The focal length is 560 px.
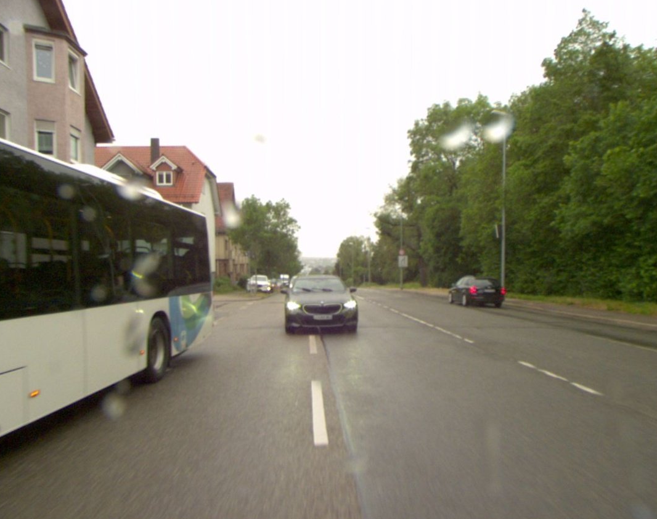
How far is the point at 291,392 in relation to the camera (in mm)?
7730

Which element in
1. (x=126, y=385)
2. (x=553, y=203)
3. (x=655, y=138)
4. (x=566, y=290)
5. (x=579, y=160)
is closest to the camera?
(x=126, y=385)

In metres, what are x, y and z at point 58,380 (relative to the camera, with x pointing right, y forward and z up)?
(-2.61, 5.29, -1.17)

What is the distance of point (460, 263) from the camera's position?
50.1m

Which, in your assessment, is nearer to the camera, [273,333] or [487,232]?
[273,333]

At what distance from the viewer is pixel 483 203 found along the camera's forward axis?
35.8m

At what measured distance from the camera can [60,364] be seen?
534cm

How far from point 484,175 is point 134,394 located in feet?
109

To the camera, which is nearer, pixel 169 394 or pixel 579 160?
pixel 169 394

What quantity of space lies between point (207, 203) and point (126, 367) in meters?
43.0

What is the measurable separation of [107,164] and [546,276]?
31570mm

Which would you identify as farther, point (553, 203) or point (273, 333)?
point (553, 203)

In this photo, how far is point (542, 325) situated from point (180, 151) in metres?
36.9

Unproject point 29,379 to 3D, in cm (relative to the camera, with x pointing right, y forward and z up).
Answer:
(-269, 492, -108)

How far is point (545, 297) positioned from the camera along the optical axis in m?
31.9

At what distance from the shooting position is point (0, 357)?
14.5 feet

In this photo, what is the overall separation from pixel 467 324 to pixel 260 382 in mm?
11075

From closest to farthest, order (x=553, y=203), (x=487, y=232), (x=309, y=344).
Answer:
(x=309, y=344), (x=553, y=203), (x=487, y=232)

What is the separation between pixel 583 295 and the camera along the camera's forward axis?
29679 millimetres

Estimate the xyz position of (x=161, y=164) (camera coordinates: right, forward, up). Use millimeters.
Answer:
(-13040, 43539, 7368)

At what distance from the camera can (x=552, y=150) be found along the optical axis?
28258mm

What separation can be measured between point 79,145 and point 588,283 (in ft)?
79.0

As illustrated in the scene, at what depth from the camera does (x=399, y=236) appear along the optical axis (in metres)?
78.3
